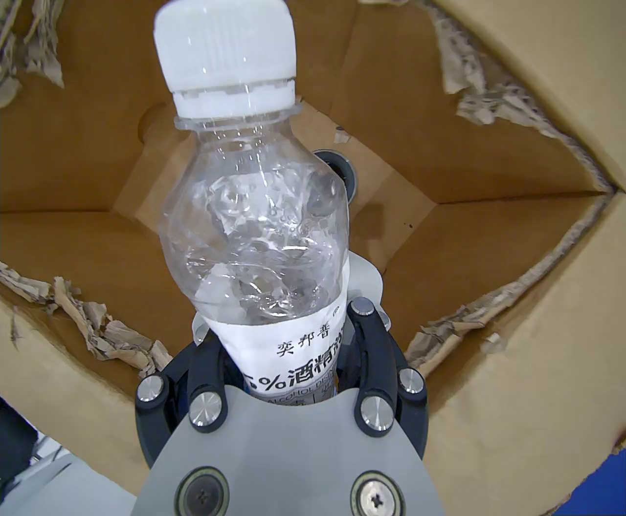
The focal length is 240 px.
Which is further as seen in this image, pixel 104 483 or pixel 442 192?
pixel 104 483

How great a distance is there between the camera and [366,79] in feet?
0.481

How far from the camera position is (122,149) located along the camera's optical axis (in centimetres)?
23.1

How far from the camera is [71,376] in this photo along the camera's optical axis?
0.414 feet

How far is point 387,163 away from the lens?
0.780ft

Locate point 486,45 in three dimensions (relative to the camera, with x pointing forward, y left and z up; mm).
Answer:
(81, -77, 83)

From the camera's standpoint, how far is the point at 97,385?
0.414 ft

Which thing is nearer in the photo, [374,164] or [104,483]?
[374,164]

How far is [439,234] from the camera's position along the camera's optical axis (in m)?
0.199

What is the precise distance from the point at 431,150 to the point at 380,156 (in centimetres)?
7.2

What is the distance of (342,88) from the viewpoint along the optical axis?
0.174 meters

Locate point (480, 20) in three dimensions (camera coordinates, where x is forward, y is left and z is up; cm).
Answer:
(7.9, -7.3, 9.1)

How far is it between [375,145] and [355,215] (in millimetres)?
71

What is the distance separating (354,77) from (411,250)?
0.513ft

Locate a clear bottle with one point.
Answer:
(255, 220)

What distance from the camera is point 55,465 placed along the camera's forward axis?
0.324 metres

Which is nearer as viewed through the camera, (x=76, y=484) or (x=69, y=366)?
(x=69, y=366)

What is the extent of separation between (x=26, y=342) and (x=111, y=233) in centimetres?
13.7
